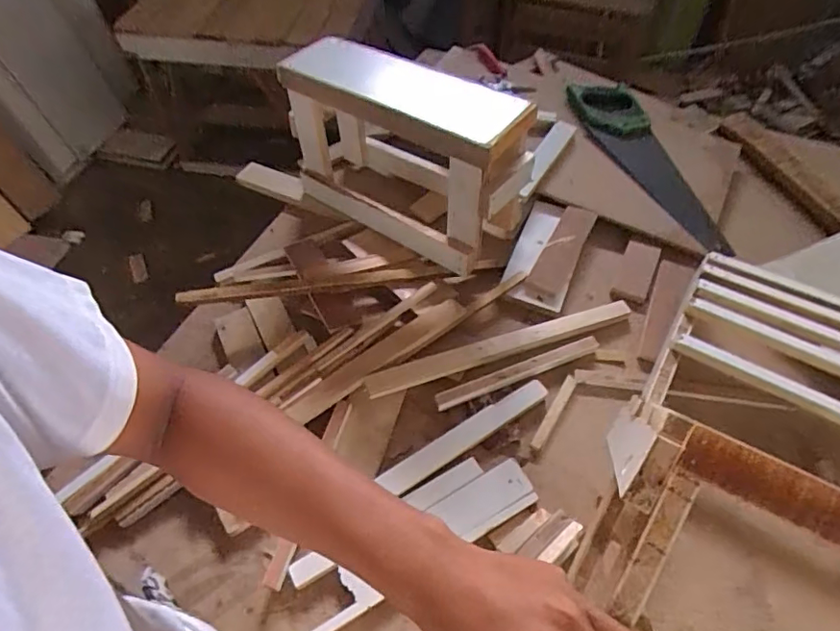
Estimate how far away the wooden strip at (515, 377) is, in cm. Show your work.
Opposite edges: (436, 404), (597, 342)
True size ~ 24.1 cm
Size in the image = sqrt((597 - 436)**2 + (404 - 342)**2) = 173 px
Focal length ~ 530 px
Depth = focal length * true size / size in the image = 530 * 24.1 / 173 = 73.8 cm
